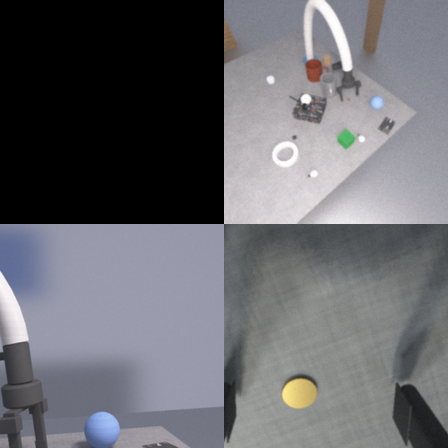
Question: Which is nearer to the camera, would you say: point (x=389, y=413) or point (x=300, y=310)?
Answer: point (x=300, y=310)

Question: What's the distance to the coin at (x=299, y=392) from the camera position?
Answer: 0.161 m

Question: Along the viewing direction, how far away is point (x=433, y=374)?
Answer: 0.174 m

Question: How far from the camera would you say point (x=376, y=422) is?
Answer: 0.182 m

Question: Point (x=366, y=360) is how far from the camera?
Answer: 0.162 m

